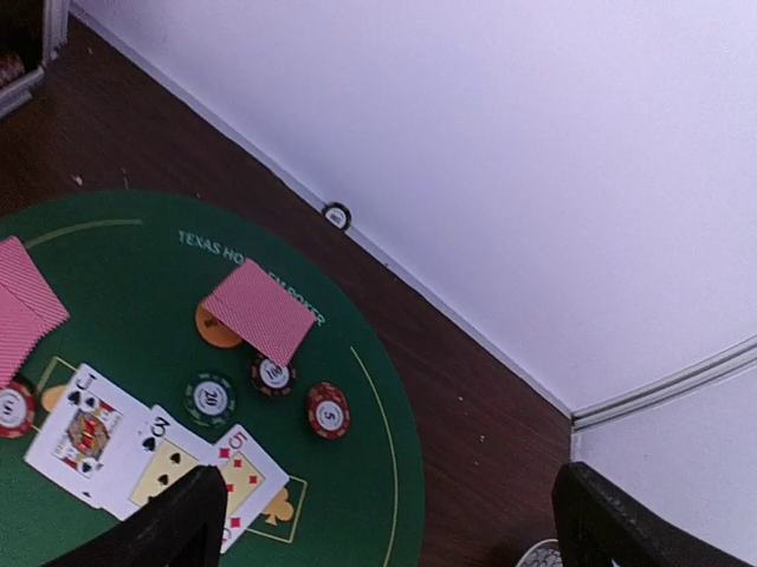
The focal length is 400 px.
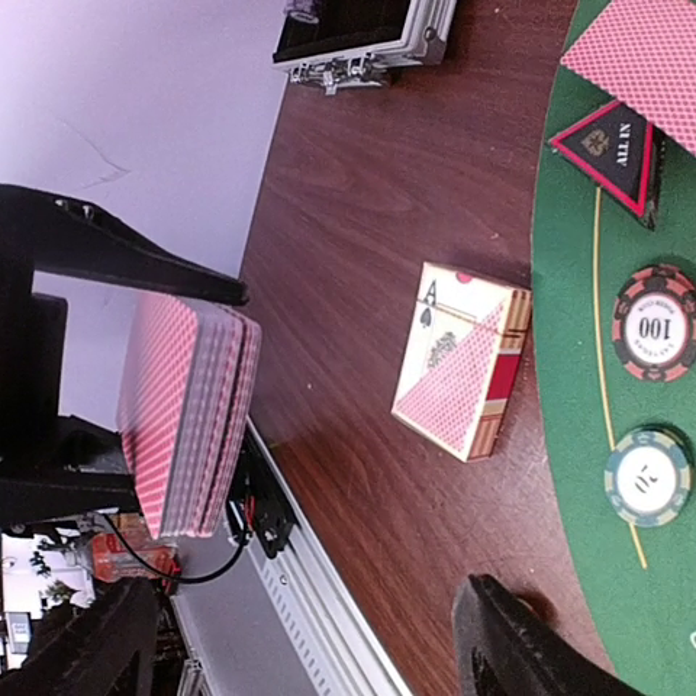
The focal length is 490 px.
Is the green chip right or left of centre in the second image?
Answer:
right
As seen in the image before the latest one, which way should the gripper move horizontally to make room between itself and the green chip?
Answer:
right
